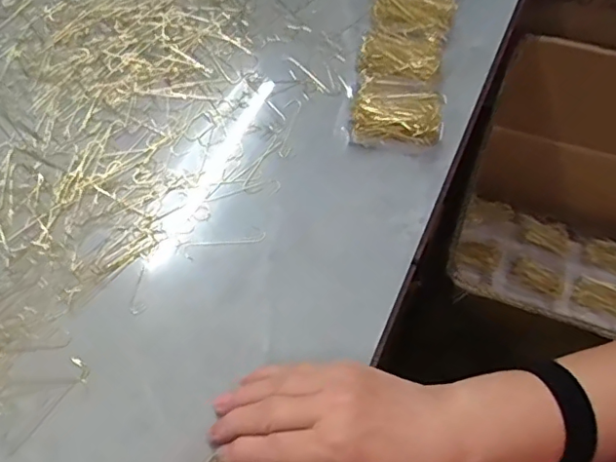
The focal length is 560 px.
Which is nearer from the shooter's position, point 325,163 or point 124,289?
point 124,289

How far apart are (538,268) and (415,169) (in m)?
0.453

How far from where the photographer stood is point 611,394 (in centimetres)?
34.8

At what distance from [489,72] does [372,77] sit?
117 millimetres

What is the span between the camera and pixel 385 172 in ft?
1.451

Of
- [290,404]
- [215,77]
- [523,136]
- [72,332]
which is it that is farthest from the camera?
[523,136]

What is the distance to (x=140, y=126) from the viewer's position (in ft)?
1.554

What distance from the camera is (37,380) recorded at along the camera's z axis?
0.367 meters

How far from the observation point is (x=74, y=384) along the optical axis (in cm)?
36.6

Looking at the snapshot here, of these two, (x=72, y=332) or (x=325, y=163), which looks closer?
(x=72, y=332)

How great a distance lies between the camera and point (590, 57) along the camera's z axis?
613 mm

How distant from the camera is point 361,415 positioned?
1.019 ft

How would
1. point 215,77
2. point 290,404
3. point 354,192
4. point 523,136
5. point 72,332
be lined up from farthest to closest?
point 523,136
point 215,77
point 354,192
point 72,332
point 290,404

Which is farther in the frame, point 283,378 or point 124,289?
point 124,289

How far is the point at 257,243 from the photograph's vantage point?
0.415 metres

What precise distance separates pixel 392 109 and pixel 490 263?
434mm

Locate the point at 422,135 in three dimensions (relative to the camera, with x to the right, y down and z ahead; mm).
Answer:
(92, -76, 449)

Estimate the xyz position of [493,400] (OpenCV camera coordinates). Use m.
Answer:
(0.110, 0.101, 0.335)

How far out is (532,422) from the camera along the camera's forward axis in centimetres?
32.6

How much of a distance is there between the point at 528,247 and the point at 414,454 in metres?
0.586

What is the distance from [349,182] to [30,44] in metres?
0.335

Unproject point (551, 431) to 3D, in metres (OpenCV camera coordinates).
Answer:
(0.140, 0.116, 0.327)

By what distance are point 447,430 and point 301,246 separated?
0.163 metres
